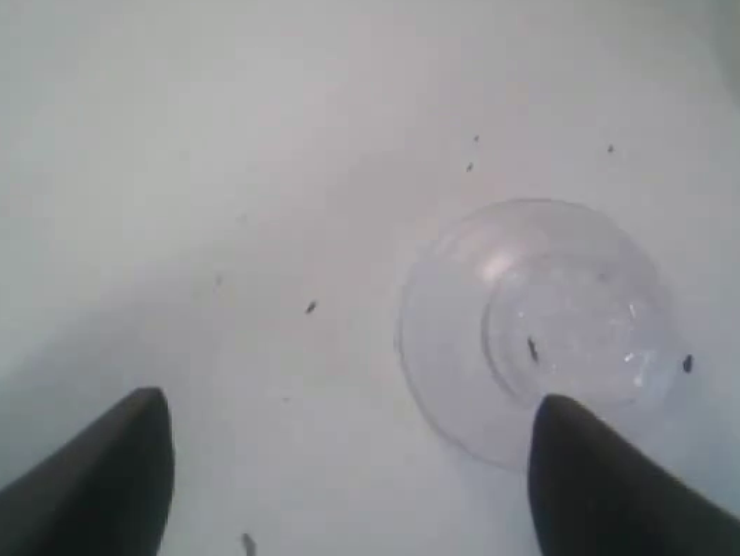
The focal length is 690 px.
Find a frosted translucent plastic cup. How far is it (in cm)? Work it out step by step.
Position in the image: (534, 301)
Opposite edges: (402, 366), (664, 293)
Size in pixels = √((664 − 402)² + (366 − 293)²) = 272 px
Real size ≈ 9.2 cm
Depth = focal length × real size / size in pixels = 690 × 9.2 / 272 = 23.3 cm
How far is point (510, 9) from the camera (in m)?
0.25
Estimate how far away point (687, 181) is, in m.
0.24
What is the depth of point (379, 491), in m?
0.23
